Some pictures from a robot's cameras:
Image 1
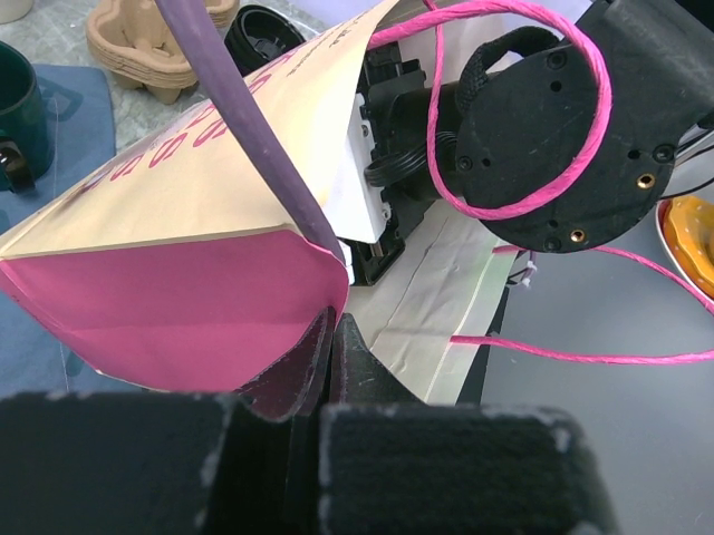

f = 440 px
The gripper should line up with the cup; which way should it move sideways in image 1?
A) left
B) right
A

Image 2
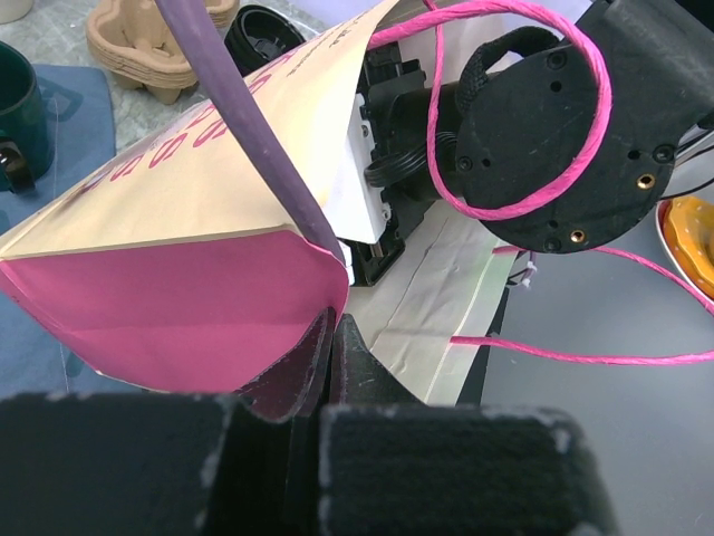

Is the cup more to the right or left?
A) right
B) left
B

